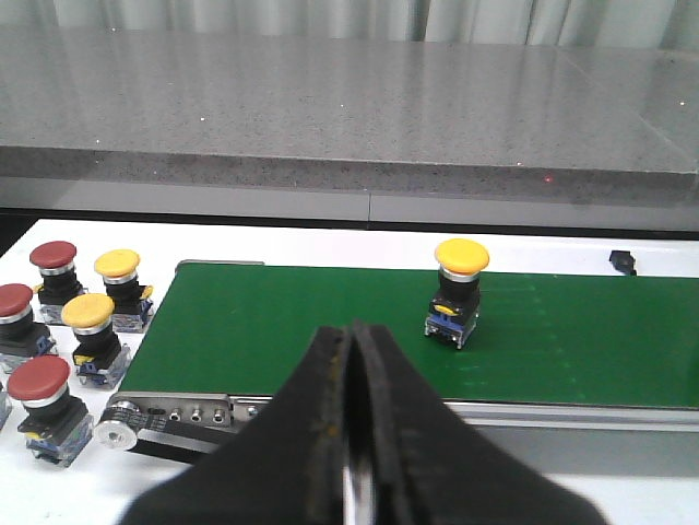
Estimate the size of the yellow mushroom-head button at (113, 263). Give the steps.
True size ≈ 3.6 cm
Edge pixels: (95, 263), (138, 263)
Apparent size = 138 - 95 = 43 px
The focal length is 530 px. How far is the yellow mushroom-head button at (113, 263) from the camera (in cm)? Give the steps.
Distance = focal length · true size / apparent size = 530 · 3.6 / 43 = 44.4 cm
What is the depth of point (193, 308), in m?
0.434
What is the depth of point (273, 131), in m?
0.684
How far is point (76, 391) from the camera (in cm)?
44.7
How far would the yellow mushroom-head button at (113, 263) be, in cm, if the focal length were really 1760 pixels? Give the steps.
Distance = focal length · true size / apparent size = 1760 · 3.6 / 43 = 147.3 cm
